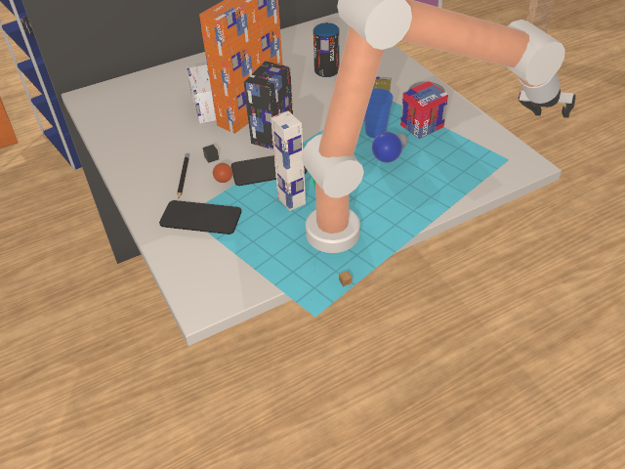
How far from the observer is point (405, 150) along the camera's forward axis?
1455mm

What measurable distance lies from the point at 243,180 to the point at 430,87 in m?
0.47

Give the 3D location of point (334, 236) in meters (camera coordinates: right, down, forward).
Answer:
(0.041, 0.005, 1.222)

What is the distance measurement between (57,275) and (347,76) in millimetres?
1435

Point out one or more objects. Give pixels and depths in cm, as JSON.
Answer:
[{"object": "box", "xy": [288, 159], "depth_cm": 123.5}, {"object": "cup", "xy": [378, 112], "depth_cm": 143.3}]

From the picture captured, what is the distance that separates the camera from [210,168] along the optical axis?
143.2cm

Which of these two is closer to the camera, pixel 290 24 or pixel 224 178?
pixel 224 178

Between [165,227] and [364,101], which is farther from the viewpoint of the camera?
[165,227]

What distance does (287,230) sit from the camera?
50.71 inches

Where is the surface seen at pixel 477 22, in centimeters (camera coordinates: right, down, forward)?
(26.2, -33.7, 103.2)

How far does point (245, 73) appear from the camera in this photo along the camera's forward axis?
1.46 metres

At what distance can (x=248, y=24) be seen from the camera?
139.9 cm

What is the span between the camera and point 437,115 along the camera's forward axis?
1473mm

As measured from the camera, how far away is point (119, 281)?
2.06 metres

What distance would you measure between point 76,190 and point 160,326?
2.476ft

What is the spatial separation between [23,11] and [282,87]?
1117mm

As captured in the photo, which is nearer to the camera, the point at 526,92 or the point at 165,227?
the point at 526,92

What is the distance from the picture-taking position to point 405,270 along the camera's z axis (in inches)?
81.08
